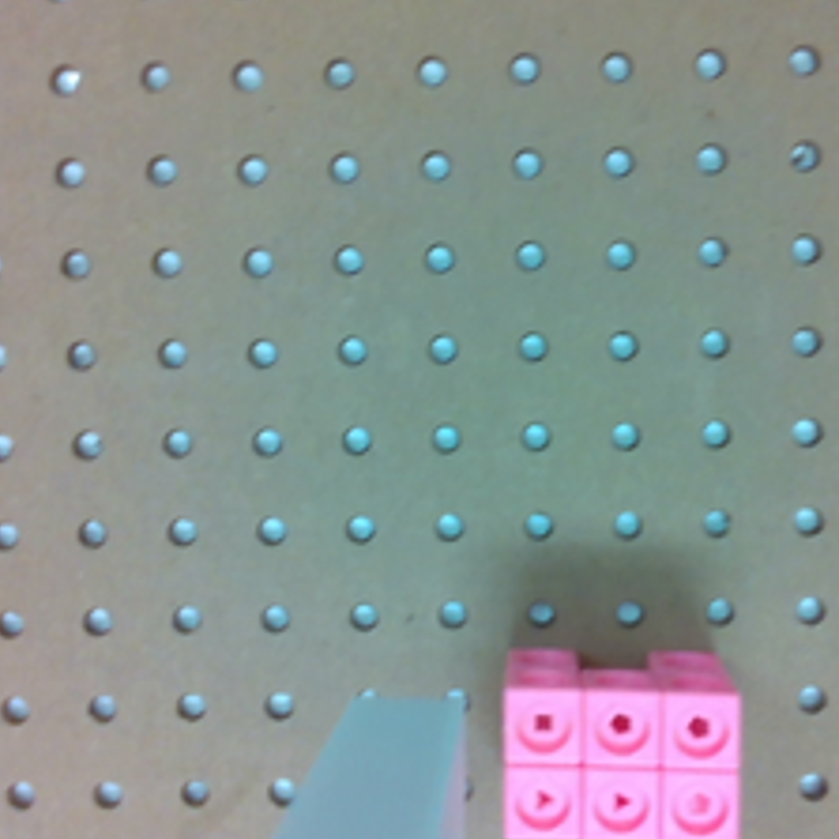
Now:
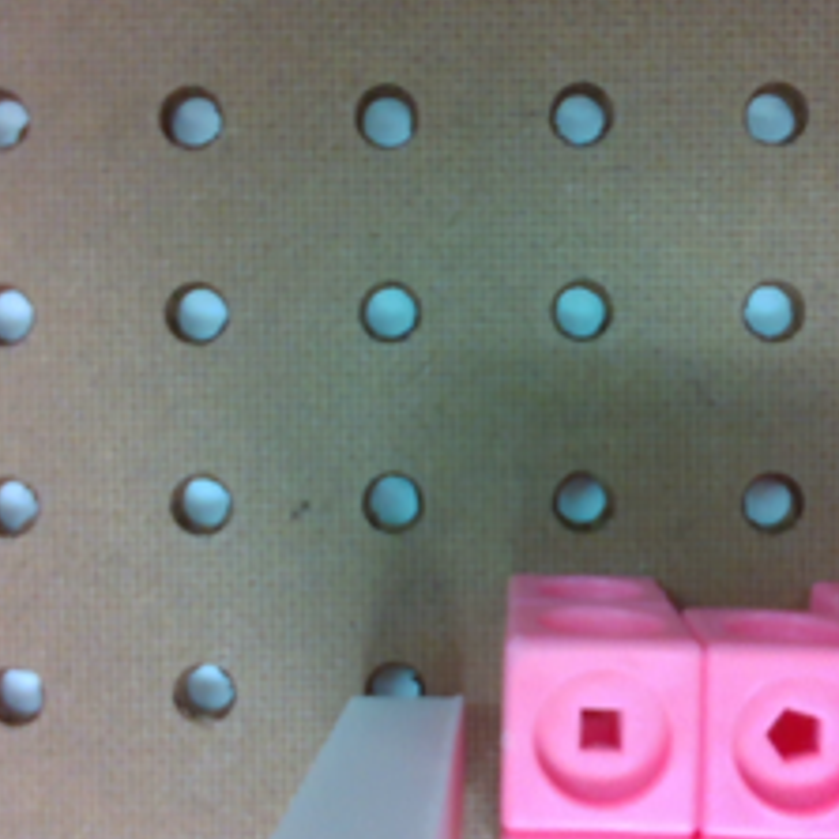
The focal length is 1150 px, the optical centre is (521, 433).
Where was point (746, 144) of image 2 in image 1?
[614, 450]
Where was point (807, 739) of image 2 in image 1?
[626, 724]
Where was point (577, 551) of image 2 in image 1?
[539, 637]
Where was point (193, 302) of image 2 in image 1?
[357, 521]
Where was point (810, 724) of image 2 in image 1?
[628, 719]
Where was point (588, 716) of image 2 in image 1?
[538, 717]
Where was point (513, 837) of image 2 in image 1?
[509, 765]
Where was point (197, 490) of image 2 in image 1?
[361, 610]
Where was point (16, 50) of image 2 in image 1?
[277, 412]
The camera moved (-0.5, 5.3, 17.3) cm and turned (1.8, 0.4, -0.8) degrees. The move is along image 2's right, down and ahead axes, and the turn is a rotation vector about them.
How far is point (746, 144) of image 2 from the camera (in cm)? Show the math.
Match in image 1: (614, 450)
Lens distortion: small
Corrected for the turn = (614, 450) rotated by (-1.8, -0.4, 0.8) degrees = (606, 487)
Shift in y = 487 − 144 = 343 px
Pixels from centre = 487 − 433 = 54 px
Depth = (focal length × move down − pixels from centre × move ahead) / shift = (1150 × 5.3 − 54 × 17.3) / 343 = (6095 − 934.2) / 343 = 5160.8 / 343 = 15.0 cm
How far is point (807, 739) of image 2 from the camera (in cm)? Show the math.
Match in image 1: (626, 724)
Lens distortion: small
Corrected for the turn = (626, 724) rotated by (-1.8, -0.4, 0.8) degrees = (614, 764)
Shift in x = 614 − 807 = -193 px
Pixels from centre = 614 − 521 = 93 px
Depth = (focal length × move right − pixels from centre × move ahead) / shift = (1150 × (-0.5) − 93 × 17.3) / (-193) = (-575 − 1608.9) / (-193) = -2183.9 / (-193) = 11.3 cm
